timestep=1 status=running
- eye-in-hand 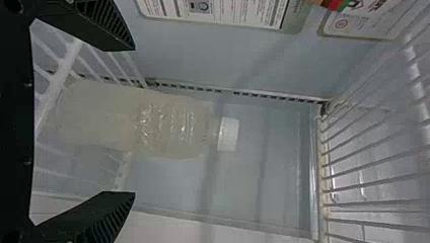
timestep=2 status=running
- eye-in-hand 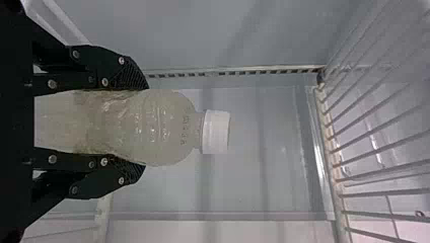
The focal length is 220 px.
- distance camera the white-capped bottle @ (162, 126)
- 5.4 inches
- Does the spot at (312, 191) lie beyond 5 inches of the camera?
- Yes
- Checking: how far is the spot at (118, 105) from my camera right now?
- 5.2 inches
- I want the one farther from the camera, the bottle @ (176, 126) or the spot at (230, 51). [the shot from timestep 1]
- The spot at (230, 51)
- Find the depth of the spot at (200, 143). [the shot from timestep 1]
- 7.2 inches
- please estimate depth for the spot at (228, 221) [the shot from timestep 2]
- 10.2 inches
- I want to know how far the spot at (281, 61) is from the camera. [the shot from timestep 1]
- 10.2 inches
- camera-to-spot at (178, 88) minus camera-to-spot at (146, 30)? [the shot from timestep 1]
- 4.1 inches
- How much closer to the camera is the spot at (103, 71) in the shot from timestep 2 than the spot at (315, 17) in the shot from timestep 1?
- 2.8 inches
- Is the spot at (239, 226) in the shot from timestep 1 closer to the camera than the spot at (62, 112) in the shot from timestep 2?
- No
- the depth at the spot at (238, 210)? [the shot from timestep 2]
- 10.9 inches
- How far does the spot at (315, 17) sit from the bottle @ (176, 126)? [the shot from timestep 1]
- 6.2 inches
